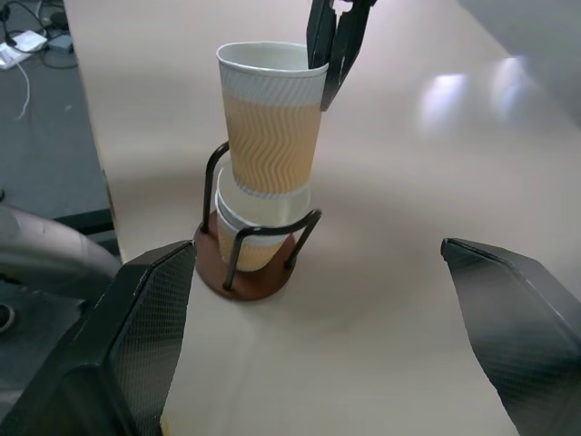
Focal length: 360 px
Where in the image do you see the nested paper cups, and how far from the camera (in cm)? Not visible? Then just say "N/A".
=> (x=270, y=141), 21 cm
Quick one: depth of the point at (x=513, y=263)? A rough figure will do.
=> 8 cm
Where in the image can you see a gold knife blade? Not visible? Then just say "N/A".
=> N/A
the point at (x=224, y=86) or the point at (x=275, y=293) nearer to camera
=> the point at (x=224, y=86)
